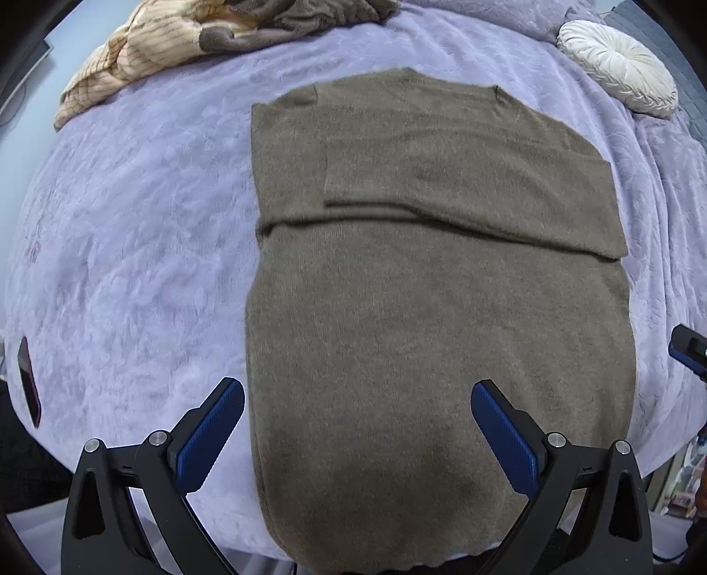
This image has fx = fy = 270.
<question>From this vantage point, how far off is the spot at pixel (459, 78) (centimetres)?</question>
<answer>Around 25.9 centimetres</answer>
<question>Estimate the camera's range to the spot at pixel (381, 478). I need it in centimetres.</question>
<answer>Around 17.3 centimetres</answer>
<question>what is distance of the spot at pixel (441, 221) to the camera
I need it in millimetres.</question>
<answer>Around 221 millimetres</answer>
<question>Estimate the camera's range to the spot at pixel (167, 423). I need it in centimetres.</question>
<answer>Around 19.0 centimetres</answer>
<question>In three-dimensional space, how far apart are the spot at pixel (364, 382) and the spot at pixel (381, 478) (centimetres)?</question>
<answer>Around 7.7 centimetres</answer>
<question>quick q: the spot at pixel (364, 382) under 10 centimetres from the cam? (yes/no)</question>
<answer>No</answer>
